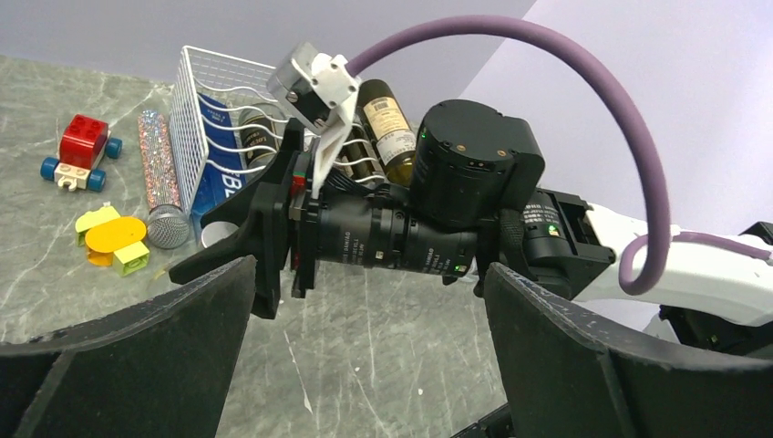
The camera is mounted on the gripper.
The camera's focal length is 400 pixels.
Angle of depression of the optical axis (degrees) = 39
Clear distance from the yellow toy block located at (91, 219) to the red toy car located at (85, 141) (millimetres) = 41
